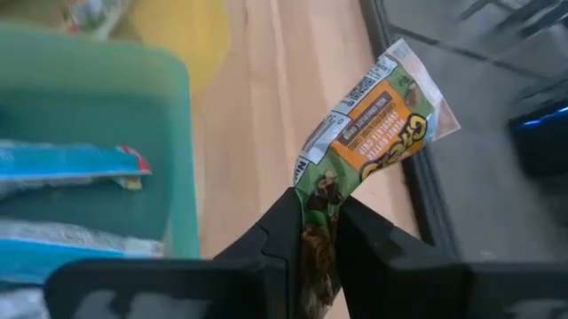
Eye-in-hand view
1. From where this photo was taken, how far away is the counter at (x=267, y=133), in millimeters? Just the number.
287
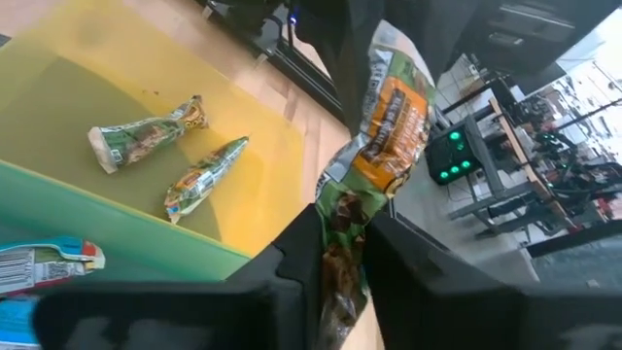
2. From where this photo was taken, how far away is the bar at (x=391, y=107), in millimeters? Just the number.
94
